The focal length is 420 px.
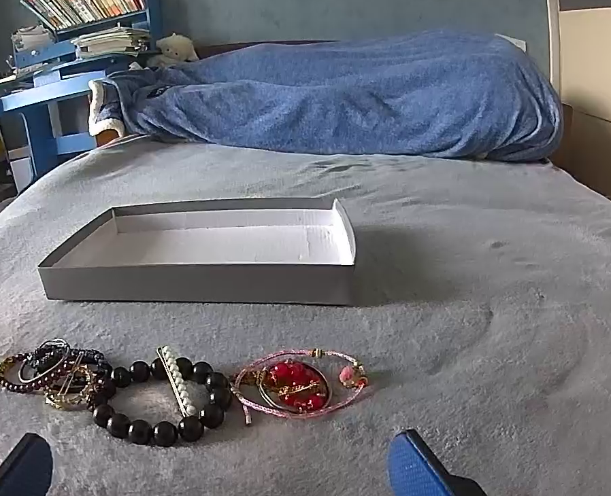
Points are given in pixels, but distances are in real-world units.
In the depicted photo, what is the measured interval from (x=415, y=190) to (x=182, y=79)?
1005mm

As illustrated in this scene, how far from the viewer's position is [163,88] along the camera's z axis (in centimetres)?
122.2

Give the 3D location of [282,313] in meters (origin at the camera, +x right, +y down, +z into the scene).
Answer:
(-0.019, 0.053, 0.335)

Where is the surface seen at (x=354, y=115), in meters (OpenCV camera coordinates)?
(0.142, -0.360, 1.100)

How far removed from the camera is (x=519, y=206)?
67.0 centimetres

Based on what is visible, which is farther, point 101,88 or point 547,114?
point 101,88

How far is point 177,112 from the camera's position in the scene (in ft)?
3.75

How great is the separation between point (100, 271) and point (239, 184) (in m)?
0.41

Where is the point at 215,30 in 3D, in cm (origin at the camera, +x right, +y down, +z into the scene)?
(-35.8, -103.5, 174.3)

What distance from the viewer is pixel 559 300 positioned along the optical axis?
36.6 centimetres

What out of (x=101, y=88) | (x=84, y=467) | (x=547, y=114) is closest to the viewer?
(x=84, y=467)

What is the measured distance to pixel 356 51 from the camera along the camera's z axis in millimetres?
1274

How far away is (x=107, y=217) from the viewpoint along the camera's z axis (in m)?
0.49

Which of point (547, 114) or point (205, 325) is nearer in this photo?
point (205, 325)

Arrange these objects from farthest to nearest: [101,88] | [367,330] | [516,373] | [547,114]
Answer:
[101,88] > [547,114] > [367,330] > [516,373]

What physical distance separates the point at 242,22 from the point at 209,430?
75.37 inches

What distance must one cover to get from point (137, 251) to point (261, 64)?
107.1 cm

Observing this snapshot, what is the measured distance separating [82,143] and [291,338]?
6.478ft

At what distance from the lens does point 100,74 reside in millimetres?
1394

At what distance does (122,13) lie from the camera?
5.091ft

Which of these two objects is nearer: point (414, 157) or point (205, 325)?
point (205, 325)

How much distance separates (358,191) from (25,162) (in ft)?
6.17

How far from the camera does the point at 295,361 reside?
272 mm
